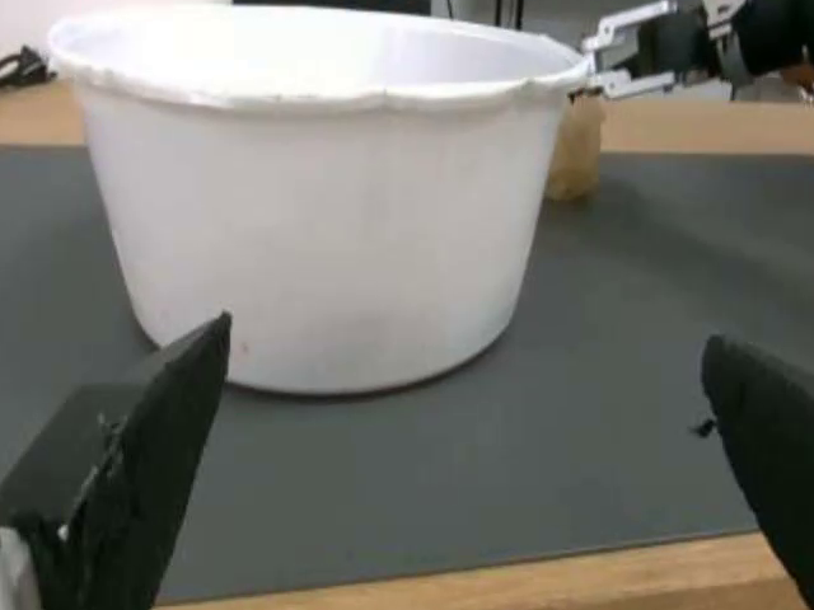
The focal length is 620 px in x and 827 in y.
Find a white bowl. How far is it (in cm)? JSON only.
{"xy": [322, 176], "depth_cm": 20.6}
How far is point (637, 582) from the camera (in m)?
0.187
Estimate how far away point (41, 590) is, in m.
0.076
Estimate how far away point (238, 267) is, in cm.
22.2
